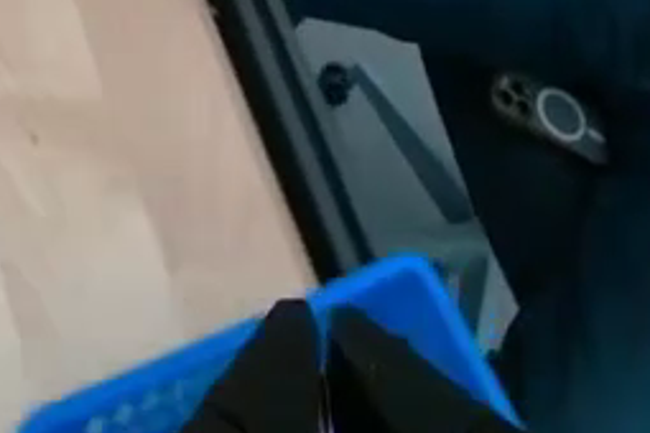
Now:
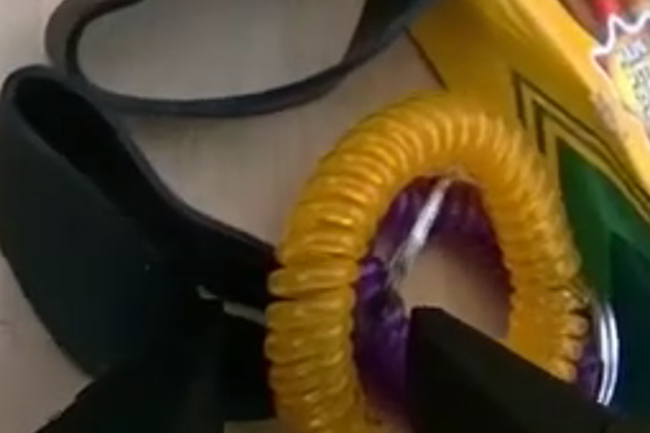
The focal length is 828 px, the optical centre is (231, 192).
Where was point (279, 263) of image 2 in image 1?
out of view
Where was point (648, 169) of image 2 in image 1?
out of view
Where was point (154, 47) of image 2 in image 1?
out of view
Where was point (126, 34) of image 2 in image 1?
out of view
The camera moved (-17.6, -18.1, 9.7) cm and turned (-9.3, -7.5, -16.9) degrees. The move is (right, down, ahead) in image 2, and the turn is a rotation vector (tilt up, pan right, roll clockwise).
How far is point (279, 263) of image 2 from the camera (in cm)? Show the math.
Same point in image 1: out of view, so can't triangulate
Depth ≈ 10.4 cm
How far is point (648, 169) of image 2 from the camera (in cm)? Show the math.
Same point in image 1: out of view, so can't triangulate
Depth ≈ 11.3 cm
